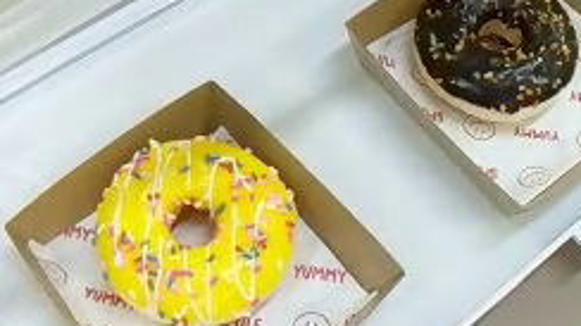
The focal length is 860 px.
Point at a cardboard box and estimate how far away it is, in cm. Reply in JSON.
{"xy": [398, 5], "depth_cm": 48.6}
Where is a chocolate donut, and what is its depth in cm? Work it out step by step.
Location: (494, 41)
Opposite edges: (415, 46), (575, 46)
Span in the image = 575 - 415 = 160 px
Physical span ≈ 9.1 cm
Depth = focal length · physical span / span in the image = 860 · 9.1 / 160 = 48.9 cm
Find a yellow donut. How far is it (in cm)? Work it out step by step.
Location: (198, 286)
Opposite edges: (99, 222), (294, 242)
Span in the image = √((294 - 99)² + (242 - 222)²) = 196 px
Physical span ≈ 9.2 cm
Depth = focal length · physical span / span in the image = 860 · 9.2 / 196 = 40.4 cm
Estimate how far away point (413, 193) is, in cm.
44.9
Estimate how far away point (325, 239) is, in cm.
42.4
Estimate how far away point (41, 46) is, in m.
0.259
